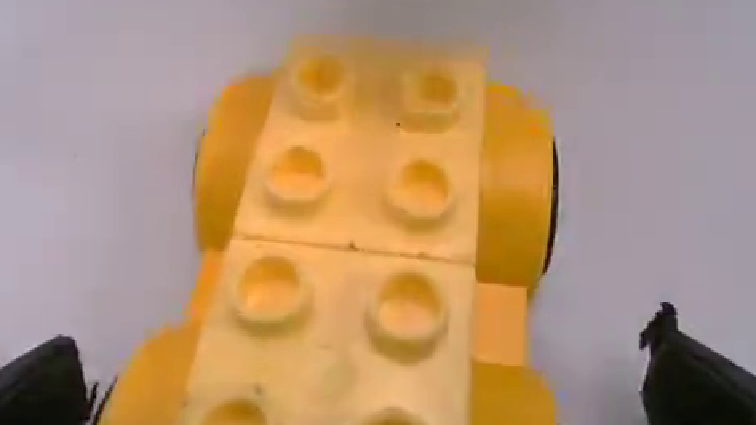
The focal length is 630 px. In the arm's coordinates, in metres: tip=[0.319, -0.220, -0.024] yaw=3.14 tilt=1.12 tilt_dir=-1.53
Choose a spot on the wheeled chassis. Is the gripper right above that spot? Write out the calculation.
Wheeled chassis: pixel (358, 250)
Going straight down, the gripper lands at: (365, 368)
Offset right in the image ≈ 0.001 m
Offset up in the image ≈ 0.007 m
Image right, in the arm's axes = (cos(yaw), sin(yaw)) = (cos(3.14), sin(3.14)) = (-1.000, 0.002)
Image up, in the arm's axes = (-sin(yaw), cos(yaw)) = (-0.002, -1.000)
Move = offset right × image right + offset up × image up = 0.001 × (-1.000, 0.002) + 0.007 × (-0.002, -1.000) = (-0.001, -0.007) m
Target = tip + move = (0.319, -0.220) + (-0.001, -0.007) = (0.318, -0.227) m
Distance to move = √((-0.001)² + (-0.007)²) = 0.007 m
Lined up (within 0.02 m)? 0.007 < 0.02, so yes
